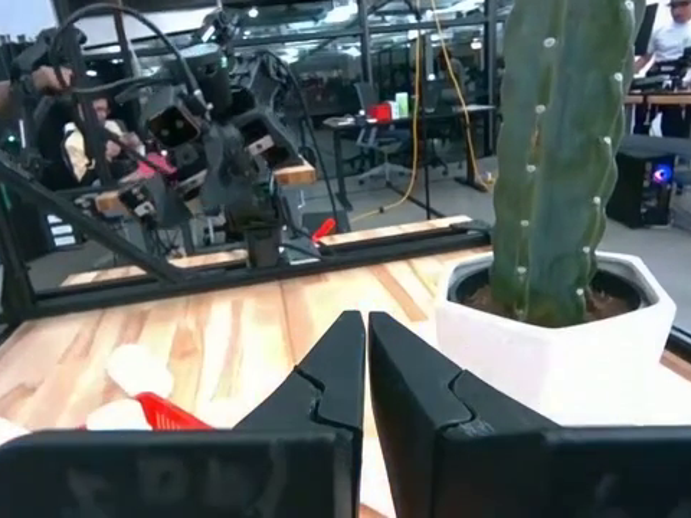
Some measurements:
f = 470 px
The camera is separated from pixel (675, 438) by 0.036 m.
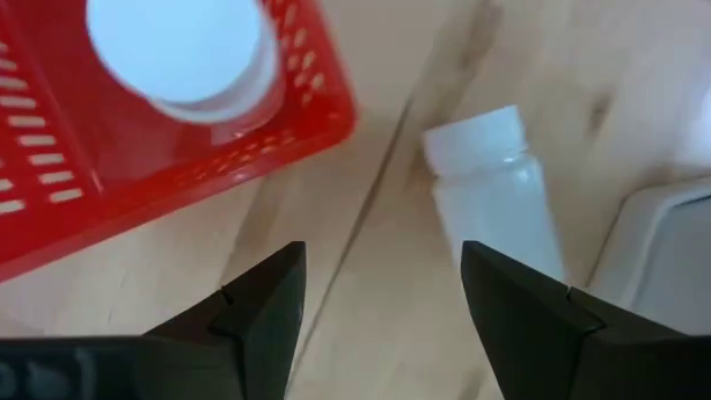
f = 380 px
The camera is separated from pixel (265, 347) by 0.073 m.
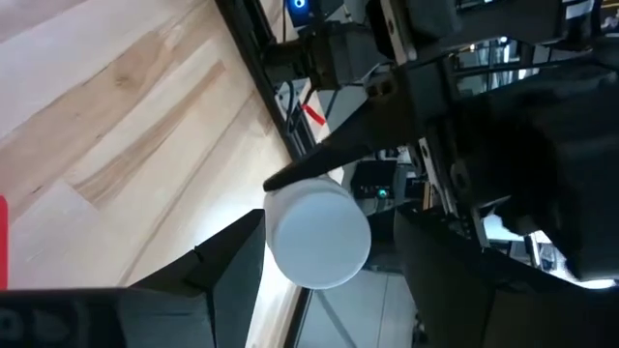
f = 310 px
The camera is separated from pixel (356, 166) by 3.862 m.
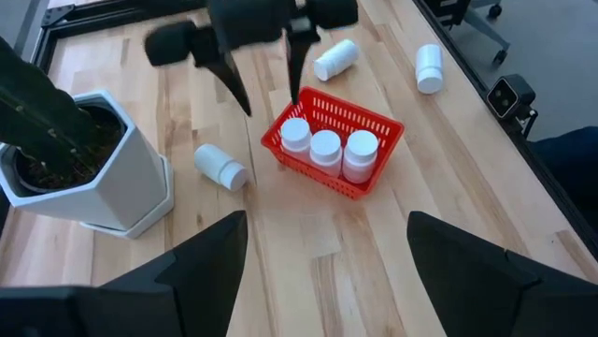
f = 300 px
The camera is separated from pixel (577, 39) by 1.515 m.
